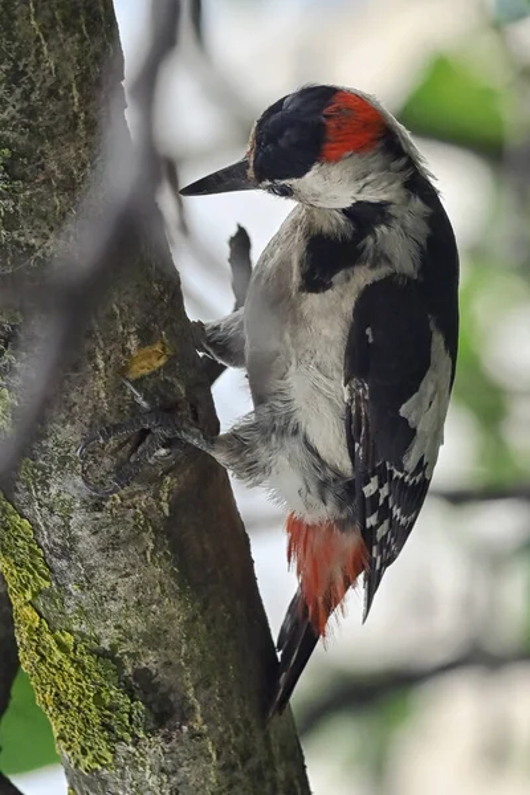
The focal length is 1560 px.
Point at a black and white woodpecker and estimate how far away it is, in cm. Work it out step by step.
Position in the image: (339, 346)
Opposite edges: (281, 706), (345, 92)
Size in the image = sqrt((345 - 281)^2 + (706 - 92)^2) = 617 px
Real size ≈ 20.5 cm
Distance = focal length * real size / size in the image = 1560 * 20.5 / 617 = 51.8 cm
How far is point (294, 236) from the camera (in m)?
0.517
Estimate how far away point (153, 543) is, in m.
0.442
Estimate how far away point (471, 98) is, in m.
0.650
